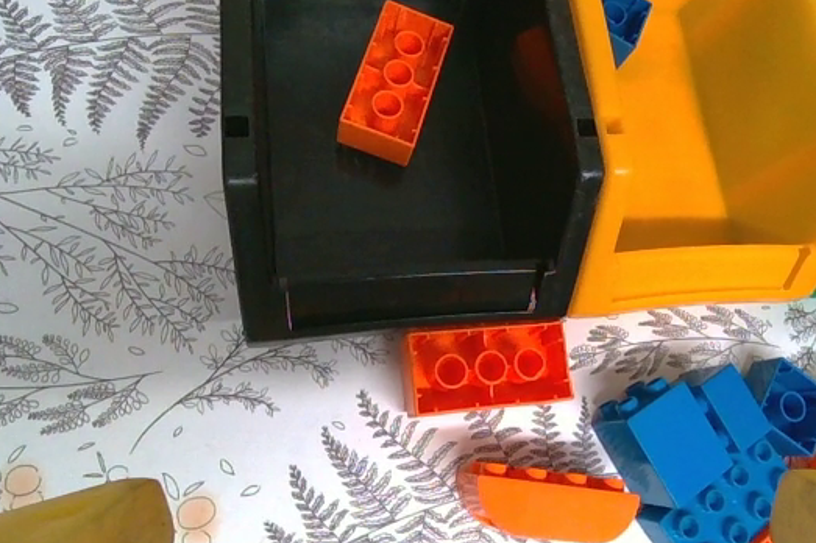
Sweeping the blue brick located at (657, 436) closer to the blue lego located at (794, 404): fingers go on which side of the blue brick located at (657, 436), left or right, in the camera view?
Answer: Left.
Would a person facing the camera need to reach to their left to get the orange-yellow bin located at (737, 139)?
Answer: Yes.
